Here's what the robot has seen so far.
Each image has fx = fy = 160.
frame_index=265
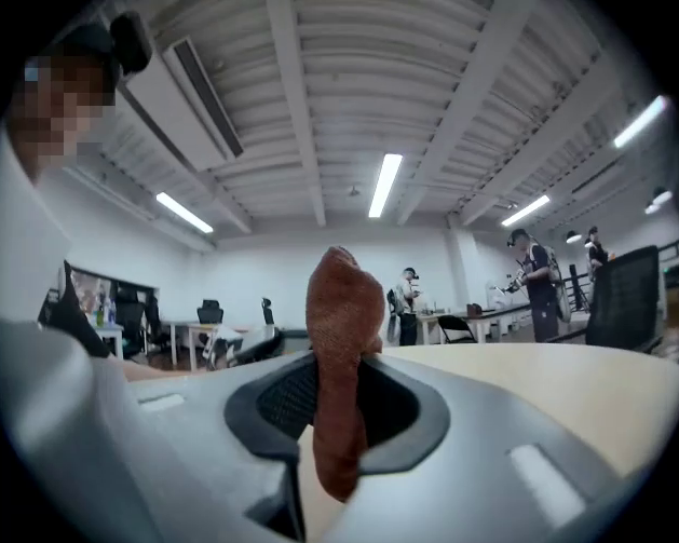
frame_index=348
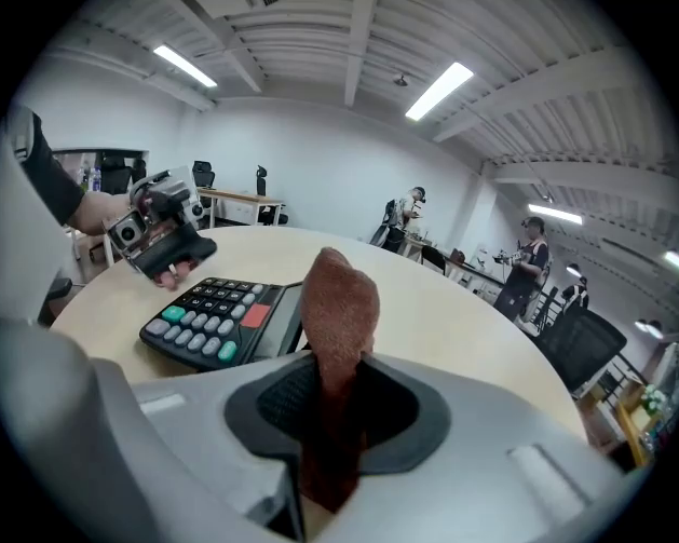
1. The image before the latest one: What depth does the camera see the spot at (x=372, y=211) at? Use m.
About 2.52 meters.
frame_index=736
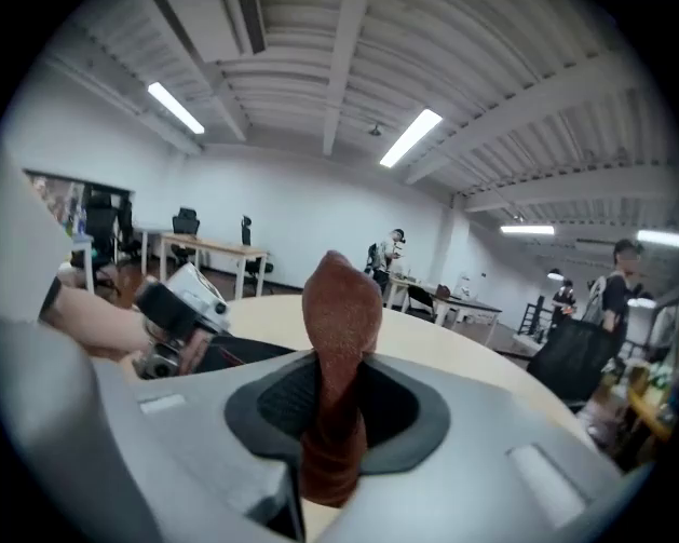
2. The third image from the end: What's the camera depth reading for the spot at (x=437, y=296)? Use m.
About 3.23 meters.
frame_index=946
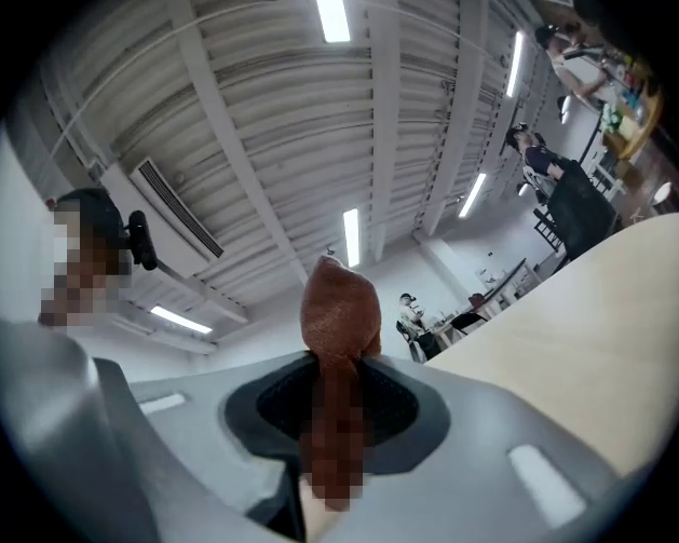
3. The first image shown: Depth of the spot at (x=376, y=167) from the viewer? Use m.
About 2.35 meters.
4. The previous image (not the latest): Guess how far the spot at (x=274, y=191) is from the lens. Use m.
About 2.92 meters.
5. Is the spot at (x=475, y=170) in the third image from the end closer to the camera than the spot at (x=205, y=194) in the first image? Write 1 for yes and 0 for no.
0
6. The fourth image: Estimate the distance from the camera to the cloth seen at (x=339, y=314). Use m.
About 0.09 meters.
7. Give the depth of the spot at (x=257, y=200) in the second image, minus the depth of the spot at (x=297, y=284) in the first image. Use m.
-1.81 meters.
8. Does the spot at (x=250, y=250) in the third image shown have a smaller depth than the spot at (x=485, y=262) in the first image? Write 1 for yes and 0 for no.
1
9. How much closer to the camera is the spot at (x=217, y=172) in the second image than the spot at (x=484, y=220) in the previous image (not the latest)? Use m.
0.84 meters.
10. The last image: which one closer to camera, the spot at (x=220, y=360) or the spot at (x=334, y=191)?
The spot at (x=334, y=191).
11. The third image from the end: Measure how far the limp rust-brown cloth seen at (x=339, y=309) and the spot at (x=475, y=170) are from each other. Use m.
About 4.55 meters.
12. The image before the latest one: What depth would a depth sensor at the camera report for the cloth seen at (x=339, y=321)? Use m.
About 0.09 meters.
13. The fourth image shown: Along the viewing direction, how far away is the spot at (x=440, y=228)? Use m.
About 4.26 meters.
